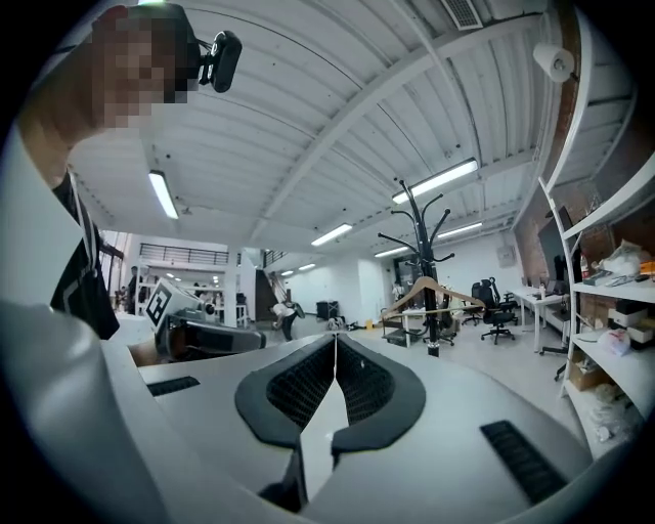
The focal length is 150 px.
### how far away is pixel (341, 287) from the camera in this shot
507.3 cm.

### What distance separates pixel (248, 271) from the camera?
474.7 cm.

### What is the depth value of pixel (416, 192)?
188.7 cm.

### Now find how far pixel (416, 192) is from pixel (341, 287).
378.1 cm.

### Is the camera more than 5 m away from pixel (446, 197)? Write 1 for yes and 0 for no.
0

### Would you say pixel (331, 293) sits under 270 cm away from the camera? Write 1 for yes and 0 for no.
0

